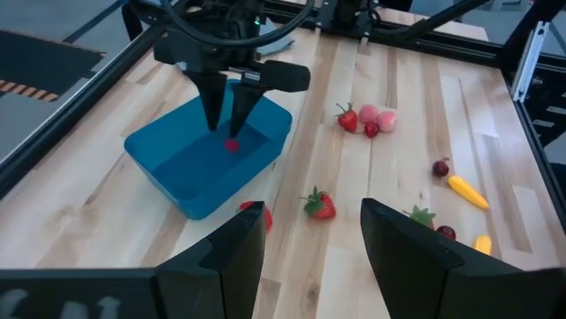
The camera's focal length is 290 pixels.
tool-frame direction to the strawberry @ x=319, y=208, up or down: down
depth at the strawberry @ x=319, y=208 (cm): 35.6
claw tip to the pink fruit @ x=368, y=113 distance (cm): 39.7
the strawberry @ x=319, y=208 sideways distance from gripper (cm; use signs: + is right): +3.1
